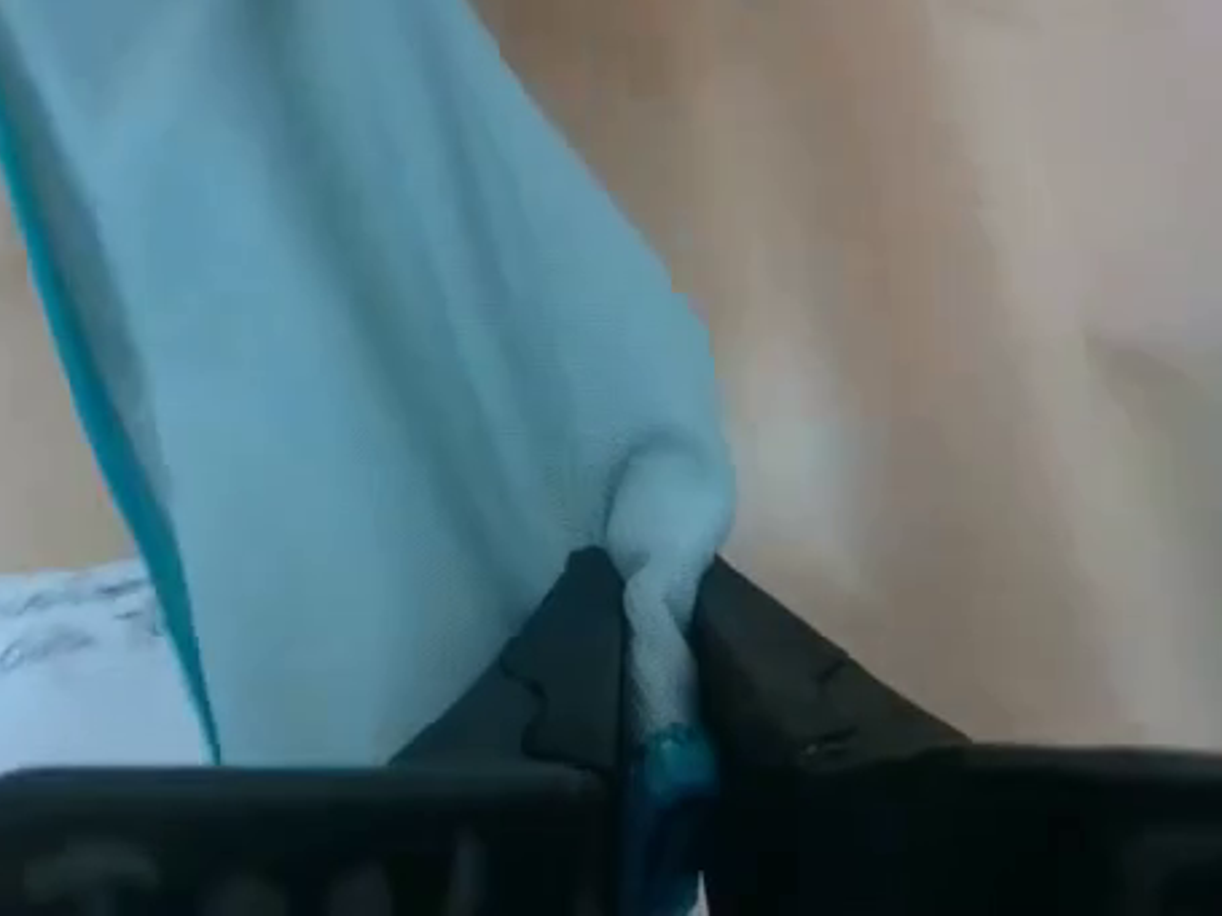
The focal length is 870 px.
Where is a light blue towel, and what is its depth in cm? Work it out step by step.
Pixel: (385, 342)
Opposite edges: (92, 433), (633, 229)
Size in pixels = √((633 - 92)² + (433 - 229)²) = 578 px
Physical size ≈ 9.6 cm
Depth = focal length × physical size / size in pixels = 870 × 9.6 / 578 = 14.4 cm
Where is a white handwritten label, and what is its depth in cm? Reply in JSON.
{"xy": [63, 683], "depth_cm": 13.7}
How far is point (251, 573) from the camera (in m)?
0.14
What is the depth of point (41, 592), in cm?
14.0
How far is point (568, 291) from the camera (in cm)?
13.4
